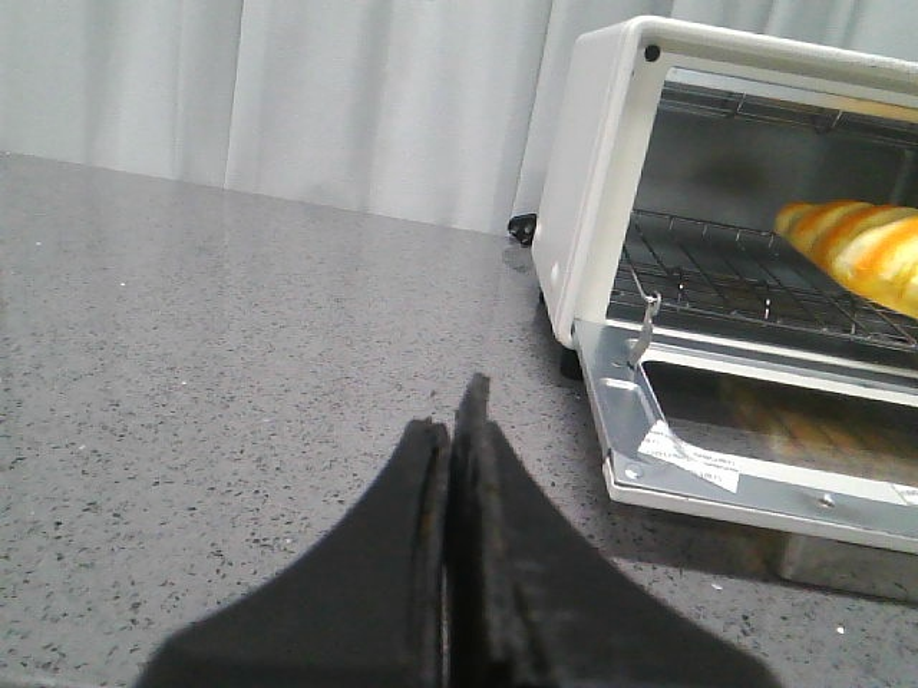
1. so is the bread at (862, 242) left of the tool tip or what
No.
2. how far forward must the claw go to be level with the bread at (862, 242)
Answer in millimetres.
287 millimetres.
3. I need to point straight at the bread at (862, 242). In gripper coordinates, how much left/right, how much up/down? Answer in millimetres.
Right by 229 millimetres; down by 30 millimetres.
